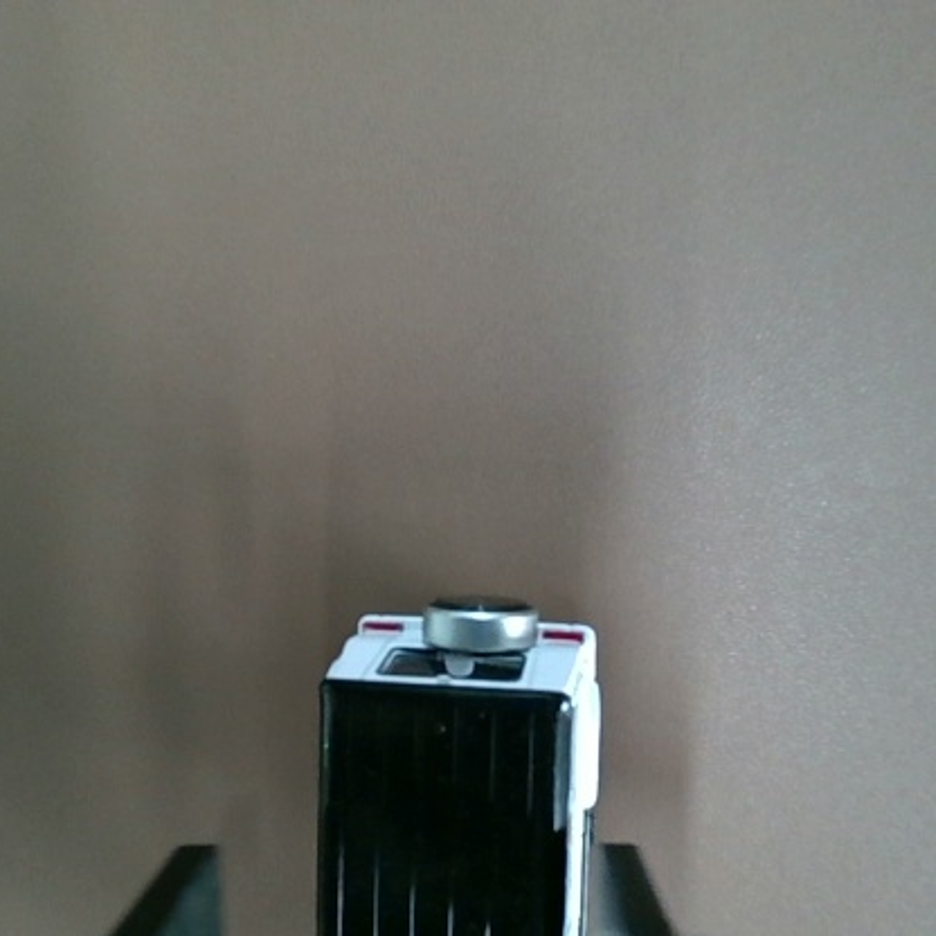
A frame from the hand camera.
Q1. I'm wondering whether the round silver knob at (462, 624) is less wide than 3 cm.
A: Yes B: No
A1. A: Yes

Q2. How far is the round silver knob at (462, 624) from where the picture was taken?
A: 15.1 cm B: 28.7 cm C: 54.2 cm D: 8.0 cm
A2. A: 15.1 cm

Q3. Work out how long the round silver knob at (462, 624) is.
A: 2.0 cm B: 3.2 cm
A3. A: 2.0 cm

